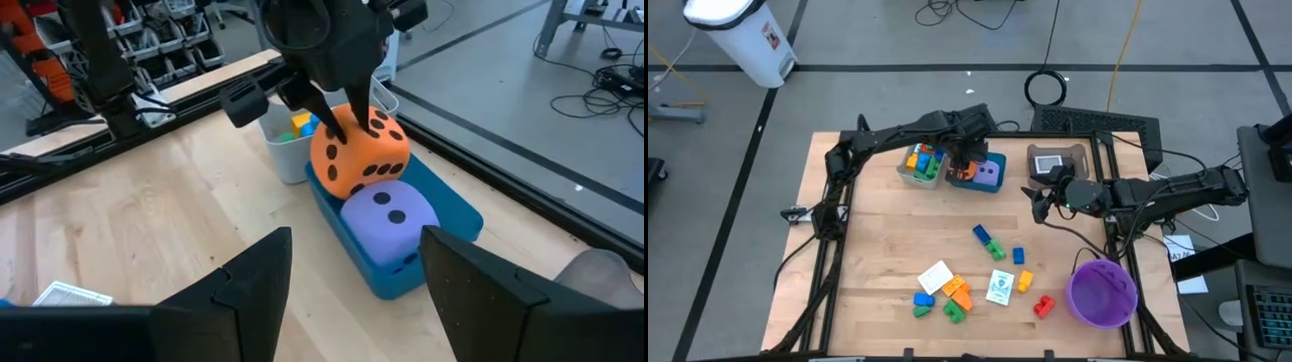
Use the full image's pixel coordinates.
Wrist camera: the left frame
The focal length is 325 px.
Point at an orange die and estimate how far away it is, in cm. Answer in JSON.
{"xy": [359, 151], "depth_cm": 30.7}
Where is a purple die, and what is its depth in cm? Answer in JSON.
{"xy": [387, 217], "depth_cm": 30.8}
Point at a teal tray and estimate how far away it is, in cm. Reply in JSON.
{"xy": [449, 205], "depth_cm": 33.5}
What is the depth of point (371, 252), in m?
0.296
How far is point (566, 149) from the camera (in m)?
1.655
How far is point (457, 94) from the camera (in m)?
2.129
